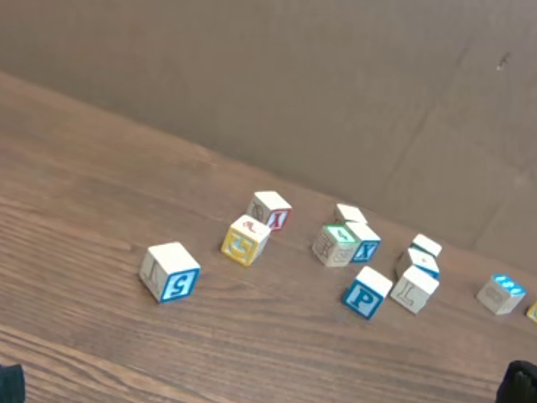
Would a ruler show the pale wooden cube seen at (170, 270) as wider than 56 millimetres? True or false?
false
